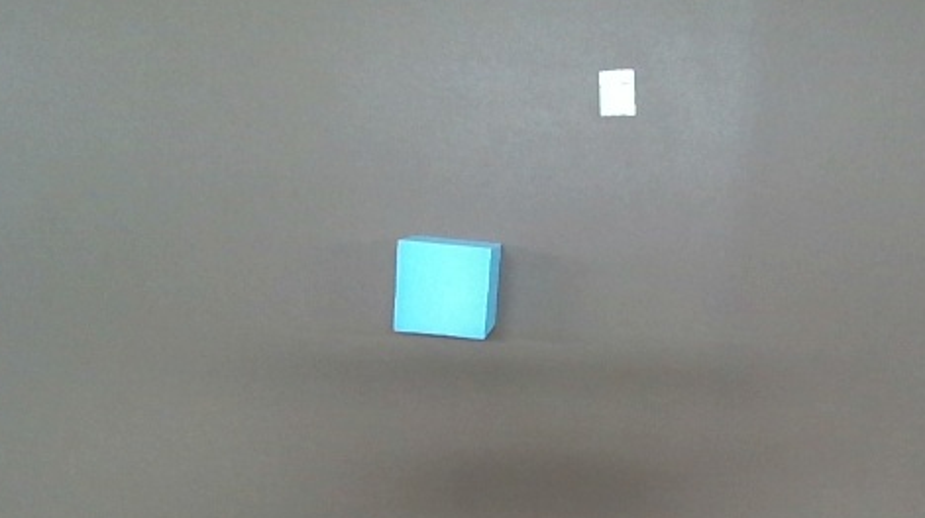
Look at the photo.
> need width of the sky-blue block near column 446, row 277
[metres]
roughly 0.065 m
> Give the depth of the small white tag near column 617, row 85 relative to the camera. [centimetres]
roughly 52.1 cm
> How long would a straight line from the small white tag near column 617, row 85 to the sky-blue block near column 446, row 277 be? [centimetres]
roughly 18.0 cm
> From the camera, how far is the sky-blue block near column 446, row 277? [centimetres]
roughly 48.3 cm
